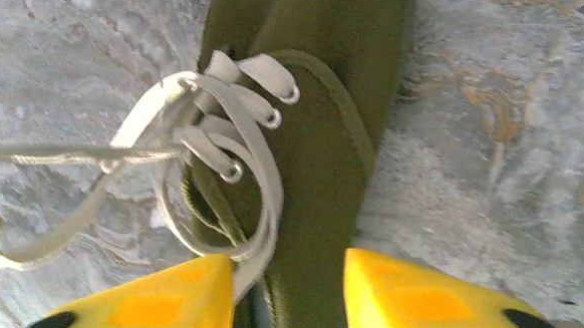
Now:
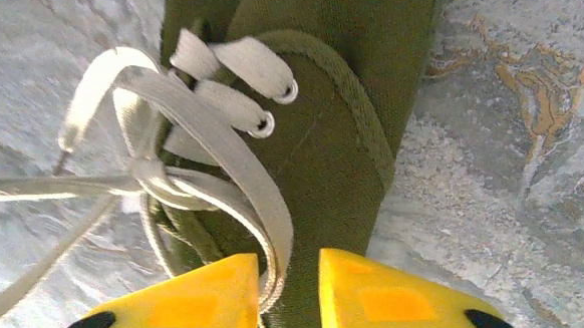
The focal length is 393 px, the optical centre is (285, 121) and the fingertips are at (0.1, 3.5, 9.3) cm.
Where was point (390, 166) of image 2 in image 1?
[370, 155]
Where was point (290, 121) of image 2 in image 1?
[291, 117]
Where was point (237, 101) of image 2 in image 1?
[253, 99]
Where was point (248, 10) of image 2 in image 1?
[263, 38]
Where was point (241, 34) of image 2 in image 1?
[257, 53]
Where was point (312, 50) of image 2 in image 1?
[310, 64]
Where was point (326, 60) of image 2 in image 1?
[320, 72]
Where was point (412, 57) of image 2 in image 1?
[387, 73]
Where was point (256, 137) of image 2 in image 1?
[266, 127]
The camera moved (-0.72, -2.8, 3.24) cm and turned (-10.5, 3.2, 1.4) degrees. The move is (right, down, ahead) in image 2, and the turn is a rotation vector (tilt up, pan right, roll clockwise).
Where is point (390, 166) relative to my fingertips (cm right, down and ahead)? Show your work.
Match in image 1: (370, 155)
Lens distortion: small
Corrected for the turn = (370, 155) rotated by (10.5, -3.2, -1.4) degrees = (347, 81)
Disparity in y = 81 - 166 = -85 px
Pixels from centre = 81 - 121 = -40 px
Depth = (focal length × move down - pixels from centre × move ahead) / disparity = (393 × (-2.8) - (-40) × 3.24) / (-85) = (-1100.4 - (-129.6)) / (-85) = -970.8 / (-85) = 11.4 cm
Right of the camera = (x - centre x) × depth / focal length = (390 - 285) × 11.4 / 393 = 3.0 cm
Down from the camera = (y - centre y) × depth / focal length = (166 - 121) × 11.4 / 393 = 1.3 cm
From the fingertips = (right, down, depth) - fingertips = (3.0, 1.3, 11.4) - (0.1, 3.5, 9.3) = (2.9, -2.2, 2.1) cm
Would the fingertips close on that exact spot? no
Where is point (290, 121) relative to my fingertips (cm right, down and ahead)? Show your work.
Match in image 1: (291, 117)
Lens distortion: small
Corrected for the turn = (291, 117) rotated by (10.5, -3.2, -1.4) degrees = (268, 44)
Disparity in y = 44 - 121 = -77 px
Pixels from centre = 44 - 121 = -77 px
Depth = (focal length × move down - pixels from centre × move ahead) / disparity = (393 × (-2.8) - (-77) × 3.24) / (-77) = (-1100.4 - (-249.48)) / (-77) = -850.92 / (-77) = 11.1 cm
Right of the camera = (x - centre x) × depth / focal length = (290 - 285) × 11.1 / 393 = 0.1 cm
Down from the camera = (y - centre y) × depth / focal length = (121 - 121) × 11.1 / 393 = 0.0 cm
From the fingertips = (right, down, depth) - fingertips = (0.1, 0.0, 11.1) - (0.1, 3.5, 9.3) = (0.0, -3.5, 1.8) cm
Would the fingertips close on that exact spot? no
